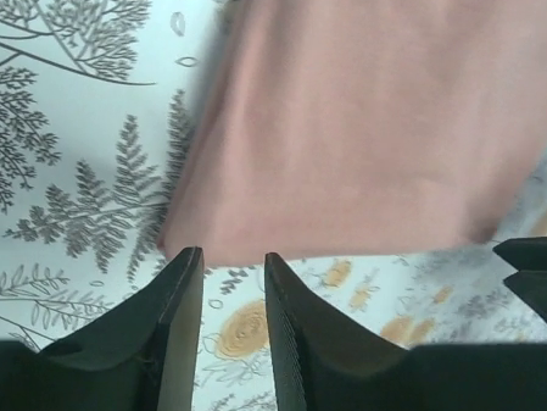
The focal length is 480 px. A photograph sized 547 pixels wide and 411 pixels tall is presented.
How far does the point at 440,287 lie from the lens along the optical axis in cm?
36.0

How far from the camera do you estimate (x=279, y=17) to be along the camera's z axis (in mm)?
158

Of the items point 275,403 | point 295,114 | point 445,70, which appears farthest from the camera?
point 445,70

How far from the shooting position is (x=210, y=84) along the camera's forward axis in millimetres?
157

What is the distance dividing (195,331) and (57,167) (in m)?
0.068

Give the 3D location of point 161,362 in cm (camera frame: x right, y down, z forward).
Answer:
(-1.6, 2.2, 6.6)

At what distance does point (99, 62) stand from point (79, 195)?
44 mm

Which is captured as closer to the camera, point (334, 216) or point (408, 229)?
point (334, 216)

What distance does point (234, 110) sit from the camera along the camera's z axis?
0.165m

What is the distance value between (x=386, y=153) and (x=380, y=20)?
2.39 inches

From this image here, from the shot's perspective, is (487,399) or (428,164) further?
(428,164)

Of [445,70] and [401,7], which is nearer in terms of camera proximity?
[401,7]

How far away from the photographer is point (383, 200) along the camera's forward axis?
23.7 cm

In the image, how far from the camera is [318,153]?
0.196 m

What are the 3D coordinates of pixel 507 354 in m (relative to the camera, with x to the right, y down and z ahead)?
(0.016, 0.010, 0.035)

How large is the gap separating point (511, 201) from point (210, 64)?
0.247 metres

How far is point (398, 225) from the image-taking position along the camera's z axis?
255 mm

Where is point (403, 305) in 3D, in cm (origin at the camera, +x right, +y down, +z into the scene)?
(9.0, 6.9, 34.1)

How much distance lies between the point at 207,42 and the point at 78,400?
0.127 meters

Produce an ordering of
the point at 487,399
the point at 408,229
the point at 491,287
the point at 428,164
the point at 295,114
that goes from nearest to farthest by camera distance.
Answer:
the point at 487,399
the point at 295,114
the point at 428,164
the point at 408,229
the point at 491,287

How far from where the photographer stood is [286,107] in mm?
175

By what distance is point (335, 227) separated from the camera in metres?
0.227
